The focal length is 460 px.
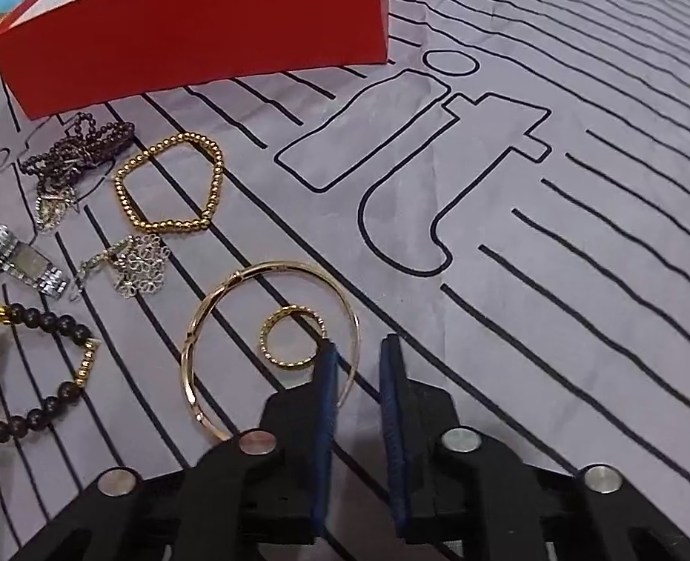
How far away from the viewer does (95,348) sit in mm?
144

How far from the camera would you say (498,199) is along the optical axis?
0.491 feet

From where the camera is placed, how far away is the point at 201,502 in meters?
0.064

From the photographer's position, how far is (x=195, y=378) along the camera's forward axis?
0.135 meters

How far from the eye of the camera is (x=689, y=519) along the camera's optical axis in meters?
0.088

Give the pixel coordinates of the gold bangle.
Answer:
[210,329]

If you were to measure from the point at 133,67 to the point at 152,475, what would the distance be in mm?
191

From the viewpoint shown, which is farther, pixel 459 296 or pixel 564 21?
pixel 564 21

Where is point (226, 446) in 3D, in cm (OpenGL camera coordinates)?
(-2.1, -3.0, -7.7)

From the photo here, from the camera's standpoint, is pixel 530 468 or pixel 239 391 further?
pixel 239 391

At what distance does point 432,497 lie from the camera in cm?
6.9

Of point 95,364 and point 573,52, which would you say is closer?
point 95,364

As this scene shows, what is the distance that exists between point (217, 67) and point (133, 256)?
4.07 inches

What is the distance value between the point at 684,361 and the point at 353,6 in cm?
18.3

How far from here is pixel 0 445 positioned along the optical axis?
12.8cm

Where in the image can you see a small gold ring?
(289, 338)

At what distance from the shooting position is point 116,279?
158mm

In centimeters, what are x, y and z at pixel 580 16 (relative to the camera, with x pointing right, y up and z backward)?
(13.3, 14.6, -20.3)

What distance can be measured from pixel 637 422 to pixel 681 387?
1.9 centimetres
